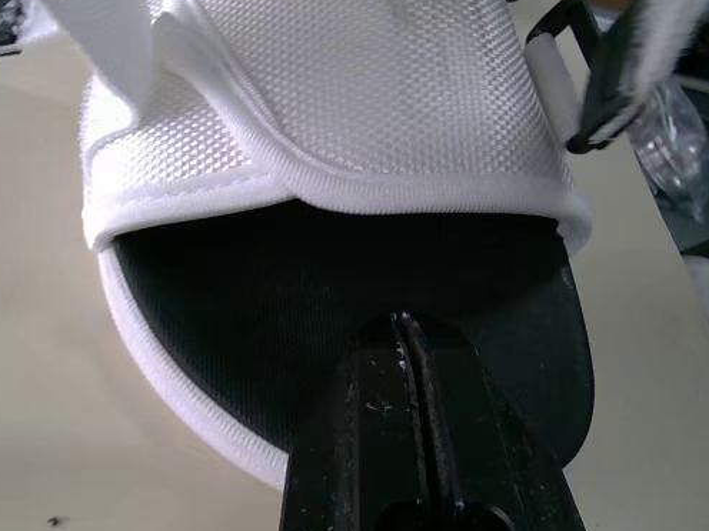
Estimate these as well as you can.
### Now find how far pixel (395, 142) is from pixel (235, 506). Answer in centimetres. Return JSON.
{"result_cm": 6.8}

### How far away from the viewer does pixel (235, 506) sit? Answer in centimetres. Return JSON.
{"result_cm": 9.5}

### In this photo, does pixel (395, 142) lie less than 5 centimetres from the point the shot was taken from? Return JSON.
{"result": false}

### Judging from the image, how far is pixel (501, 120) from pixel (522, 160)? Answer in centimetres. Return JSON.
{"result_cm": 0.8}

